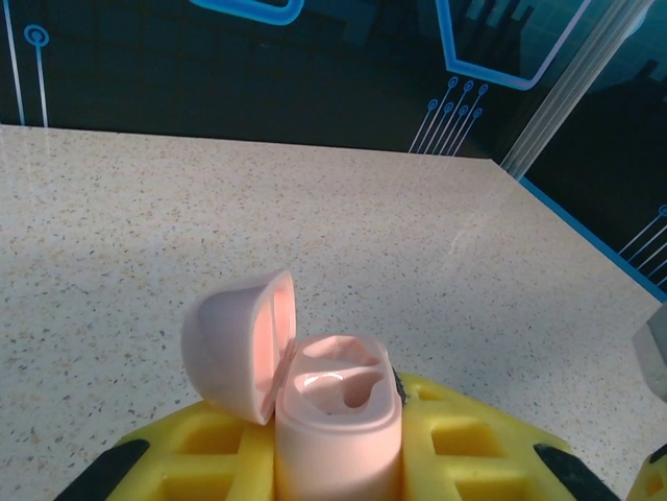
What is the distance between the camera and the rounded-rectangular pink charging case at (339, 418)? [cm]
6.0

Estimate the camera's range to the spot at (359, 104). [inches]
22.3

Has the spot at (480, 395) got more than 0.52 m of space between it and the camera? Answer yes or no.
No

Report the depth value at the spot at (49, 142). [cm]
38.6

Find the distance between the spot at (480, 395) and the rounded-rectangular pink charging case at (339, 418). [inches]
12.6

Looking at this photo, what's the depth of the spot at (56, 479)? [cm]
20.1

